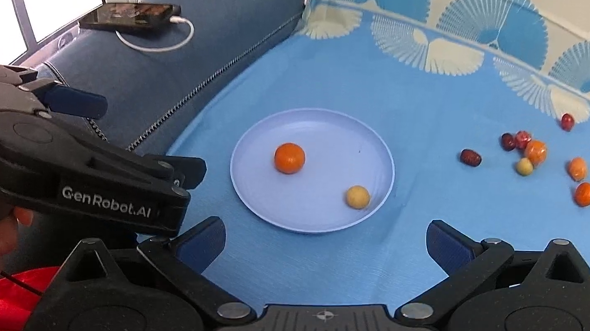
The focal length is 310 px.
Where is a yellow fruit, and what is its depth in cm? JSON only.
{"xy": [357, 196], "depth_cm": 34.5}
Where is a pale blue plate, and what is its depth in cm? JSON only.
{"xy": [346, 153], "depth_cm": 41.2}
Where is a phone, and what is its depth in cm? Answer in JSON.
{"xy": [111, 17], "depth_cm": 33.6}
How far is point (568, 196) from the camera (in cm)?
37.2
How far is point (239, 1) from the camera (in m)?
0.487
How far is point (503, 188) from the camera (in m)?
0.385
